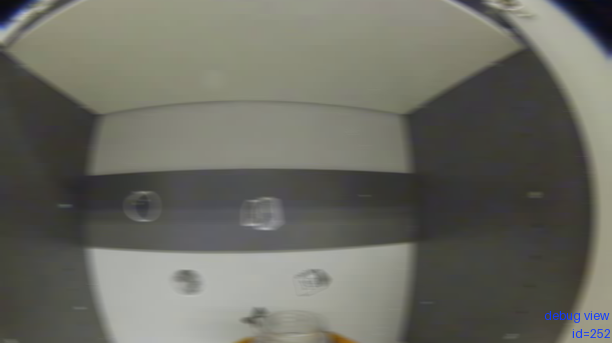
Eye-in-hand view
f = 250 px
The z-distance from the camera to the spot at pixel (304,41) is 22cm.
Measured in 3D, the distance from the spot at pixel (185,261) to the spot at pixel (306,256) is 17cm.
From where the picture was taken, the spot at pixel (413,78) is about 28cm away.
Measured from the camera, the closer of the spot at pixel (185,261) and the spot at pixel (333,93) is the spot at pixel (185,261).
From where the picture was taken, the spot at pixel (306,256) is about 32cm away.
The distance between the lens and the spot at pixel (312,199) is 34cm.
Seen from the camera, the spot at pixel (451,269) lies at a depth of 26cm.
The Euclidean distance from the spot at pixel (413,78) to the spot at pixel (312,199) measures 24cm.
